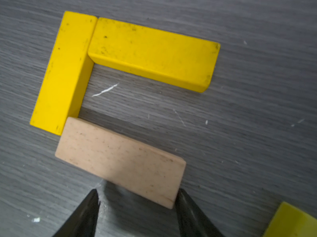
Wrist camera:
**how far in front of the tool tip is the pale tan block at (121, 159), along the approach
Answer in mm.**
6 millimeters

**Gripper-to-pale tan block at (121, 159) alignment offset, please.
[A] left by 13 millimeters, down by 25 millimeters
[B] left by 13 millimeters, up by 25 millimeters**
[B] left by 13 millimeters, up by 25 millimeters

